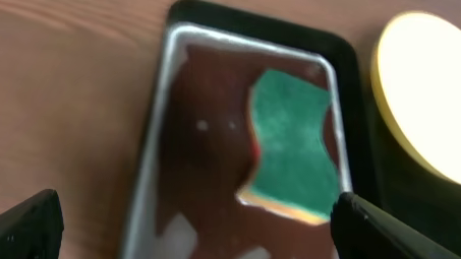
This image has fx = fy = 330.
[request] How far does the arm still need to advance before the fingertips are even with the wet green sponge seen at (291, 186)? Give it in millimeters. Number only.
[reply] 129
[request] In the approach direction, what's the distance between the fingertips and the yellow plate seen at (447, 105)? Give it in millimeters. Number only.
[reply] 234
[request] Exercise: find the lateral displacement from the fingertips to the yellow plate. Give it in millimeters.
[reply] 263 to the right
[request] left or right for the wet green sponge
[reply] right
